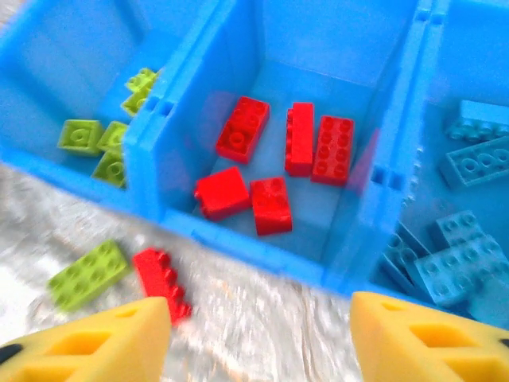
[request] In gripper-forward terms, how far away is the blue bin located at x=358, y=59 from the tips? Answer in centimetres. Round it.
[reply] I'd say 25 centimetres.
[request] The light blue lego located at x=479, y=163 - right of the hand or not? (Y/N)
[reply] Y
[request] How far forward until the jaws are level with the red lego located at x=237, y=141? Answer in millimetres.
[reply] The red lego located at x=237, y=141: 221 millimetres.
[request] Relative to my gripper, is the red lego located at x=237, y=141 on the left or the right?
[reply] Left for the red lego located at x=237, y=141.
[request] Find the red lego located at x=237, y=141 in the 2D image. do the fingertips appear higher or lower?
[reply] The fingertips are lower in the 2D image.
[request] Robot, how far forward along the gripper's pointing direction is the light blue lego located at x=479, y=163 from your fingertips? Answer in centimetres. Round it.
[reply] The light blue lego located at x=479, y=163 is 19 centimetres ahead.
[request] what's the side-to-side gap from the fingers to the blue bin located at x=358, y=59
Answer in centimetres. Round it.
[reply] I'd say 10 centimetres to the right.
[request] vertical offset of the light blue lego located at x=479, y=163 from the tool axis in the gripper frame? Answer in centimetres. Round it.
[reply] The up/down move of the end effector in its own frame that lines it up with the light blue lego located at x=479, y=163 is 2 centimetres down.
